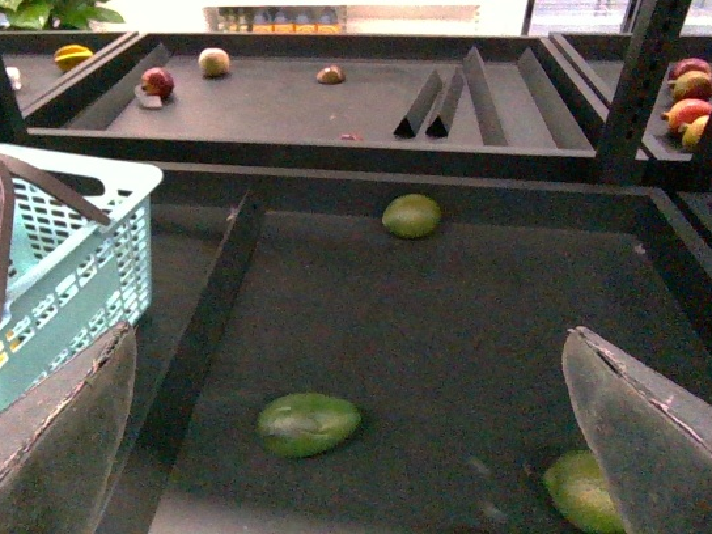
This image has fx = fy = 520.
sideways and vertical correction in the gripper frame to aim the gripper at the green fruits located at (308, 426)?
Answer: Left 0.008m, down 0.345m.
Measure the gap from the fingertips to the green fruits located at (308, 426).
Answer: About 0.432m.
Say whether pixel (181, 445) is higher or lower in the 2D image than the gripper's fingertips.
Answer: Lower.
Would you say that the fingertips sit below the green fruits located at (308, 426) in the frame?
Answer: No.
